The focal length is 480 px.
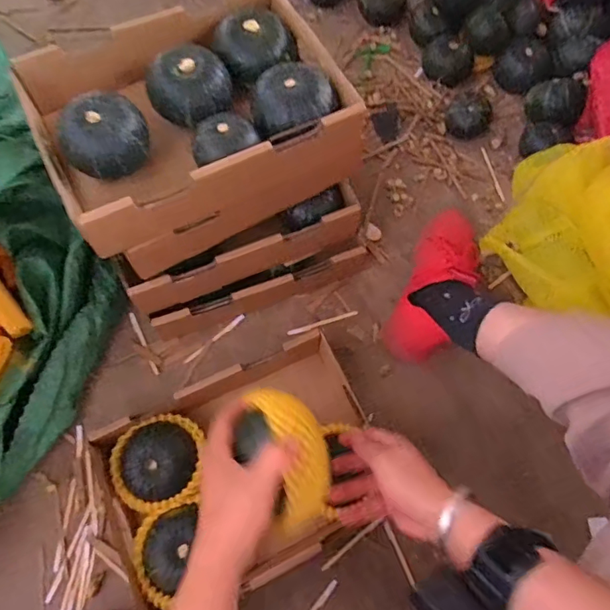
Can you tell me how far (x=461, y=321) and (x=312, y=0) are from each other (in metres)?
0.758

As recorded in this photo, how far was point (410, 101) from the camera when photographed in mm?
873

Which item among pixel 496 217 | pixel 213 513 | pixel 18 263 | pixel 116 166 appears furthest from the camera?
pixel 496 217

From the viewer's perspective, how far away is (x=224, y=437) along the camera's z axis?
1.346ft

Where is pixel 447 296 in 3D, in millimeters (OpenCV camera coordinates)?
(174, -10, 594)

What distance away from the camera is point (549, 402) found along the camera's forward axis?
480 millimetres

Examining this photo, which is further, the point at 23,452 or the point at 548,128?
the point at 548,128

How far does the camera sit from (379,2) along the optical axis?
0.942 metres

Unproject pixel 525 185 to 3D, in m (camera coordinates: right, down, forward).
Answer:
(0.329, -0.178, 0.724)

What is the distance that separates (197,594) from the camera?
0.321m

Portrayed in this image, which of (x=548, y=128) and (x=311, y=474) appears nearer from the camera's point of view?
(x=311, y=474)

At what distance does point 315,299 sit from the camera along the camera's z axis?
709 mm

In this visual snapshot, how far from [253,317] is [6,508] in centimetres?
39.1

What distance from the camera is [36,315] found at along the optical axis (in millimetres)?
607

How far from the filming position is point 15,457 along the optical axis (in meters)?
0.595

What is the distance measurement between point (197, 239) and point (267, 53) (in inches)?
8.88

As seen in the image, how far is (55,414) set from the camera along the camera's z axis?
2.011ft

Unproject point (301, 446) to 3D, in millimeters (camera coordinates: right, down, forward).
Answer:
(-3, 112, 383)

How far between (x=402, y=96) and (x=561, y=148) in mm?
294

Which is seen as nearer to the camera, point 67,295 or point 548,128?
point 67,295

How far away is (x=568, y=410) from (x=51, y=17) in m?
1.097

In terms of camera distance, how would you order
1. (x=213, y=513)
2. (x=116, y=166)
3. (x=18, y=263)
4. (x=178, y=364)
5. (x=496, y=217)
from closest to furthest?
(x=213, y=513)
(x=116, y=166)
(x=18, y=263)
(x=178, y=364)
(x=496, y=217)

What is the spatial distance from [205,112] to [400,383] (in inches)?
16.98
